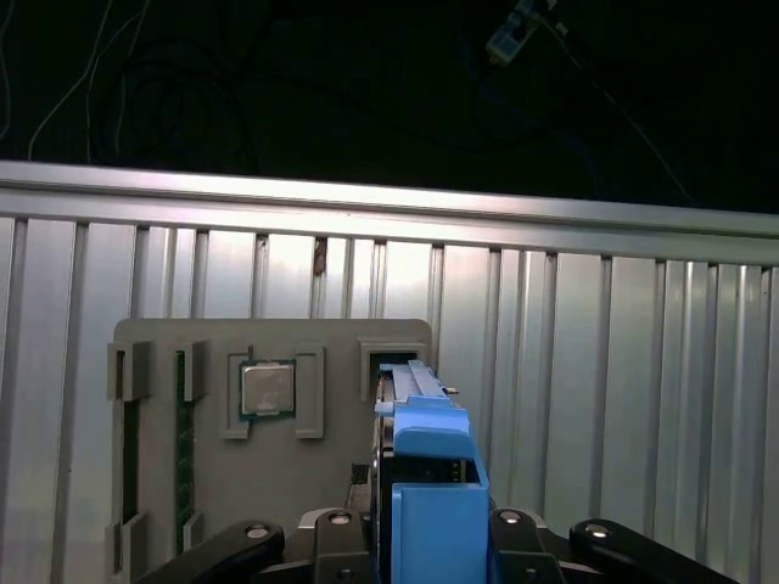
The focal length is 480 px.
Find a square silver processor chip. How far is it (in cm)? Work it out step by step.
Location: (265, 380)
Edges: (267, 361), (267, 415)
Size in the image = 415 - 361 = 54 px
Actual size: about 3.4 cm
Distance from the camera = focal length * actual size / size in the image = 480 * 3.4 / 54 = 30.2 cm
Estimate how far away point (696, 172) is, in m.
1.211
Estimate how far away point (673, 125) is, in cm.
121.1
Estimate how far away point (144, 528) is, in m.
0.302
